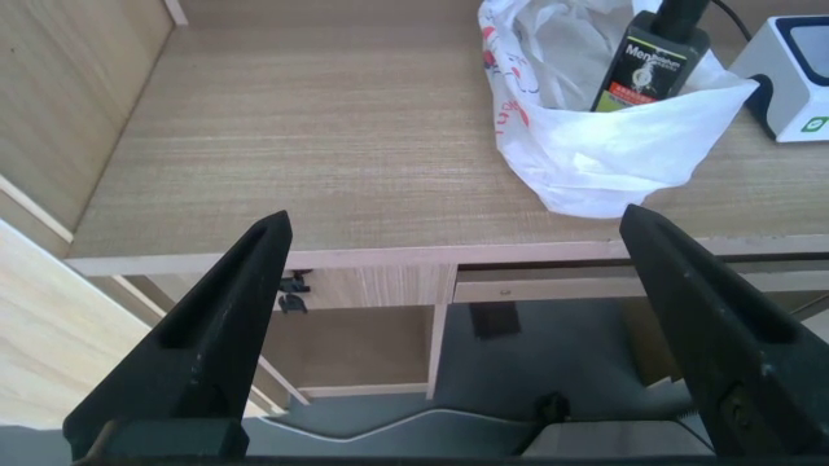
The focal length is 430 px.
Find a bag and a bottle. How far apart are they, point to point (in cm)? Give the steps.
Bag: at (593, 159), depth ≈ 30.7 cm
Bottle: at (663, 47), depth ≈ 34.2 cm
Gap in the image plane ≈ 12.1 cm
Depth gap = 34.2 − 30.7 = 3.5 cm
Distance = √(gap in the image plane² + depth gap²) = √(12.1² + 3.5²) = 12.6 cm
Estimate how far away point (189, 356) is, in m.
0.08
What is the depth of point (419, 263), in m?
0.35
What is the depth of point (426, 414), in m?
0.93
